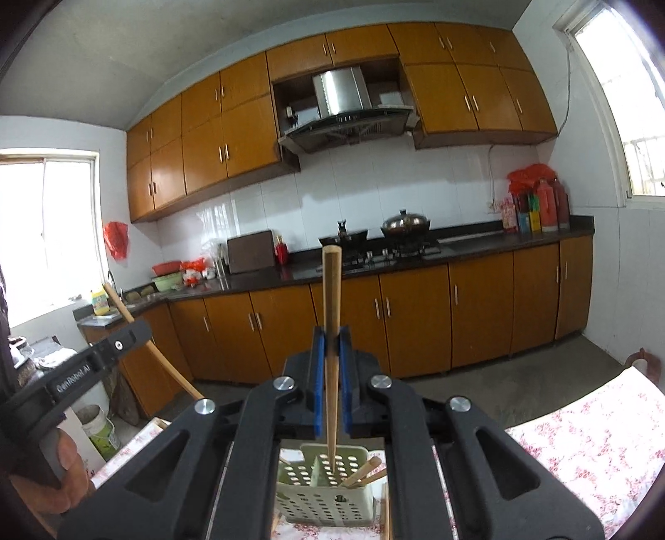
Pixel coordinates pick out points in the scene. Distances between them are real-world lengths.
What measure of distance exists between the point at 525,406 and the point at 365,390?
4.716 ft

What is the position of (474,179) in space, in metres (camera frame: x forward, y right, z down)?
(1.620, 1.078, -0.692)

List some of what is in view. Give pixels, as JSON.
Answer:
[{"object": "basket", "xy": [328, 498]}, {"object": "kitchen counter", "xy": [478, 244]}]

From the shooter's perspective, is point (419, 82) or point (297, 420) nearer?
point (297, 420)

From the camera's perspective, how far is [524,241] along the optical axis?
1.158 meters

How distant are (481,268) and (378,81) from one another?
1580 millimetres

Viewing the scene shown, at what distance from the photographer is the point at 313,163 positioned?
71.72 inches

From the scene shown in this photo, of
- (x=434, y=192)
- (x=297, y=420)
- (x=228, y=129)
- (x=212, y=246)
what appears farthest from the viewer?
(x=212, y=246)

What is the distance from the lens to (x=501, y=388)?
109.7 centimetres

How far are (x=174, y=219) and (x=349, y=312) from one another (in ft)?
6.425

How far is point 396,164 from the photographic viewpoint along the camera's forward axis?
1.717 m

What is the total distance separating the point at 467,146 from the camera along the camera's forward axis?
1.580m

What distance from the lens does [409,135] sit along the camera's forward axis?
165.4cm

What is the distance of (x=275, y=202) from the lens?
193.1 cm

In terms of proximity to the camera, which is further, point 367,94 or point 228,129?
point 228,129

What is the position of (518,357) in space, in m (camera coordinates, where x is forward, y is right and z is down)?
(1.286, 1.235, 0.575)

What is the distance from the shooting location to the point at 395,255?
143.6 cm

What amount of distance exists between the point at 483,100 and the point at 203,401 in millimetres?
1905
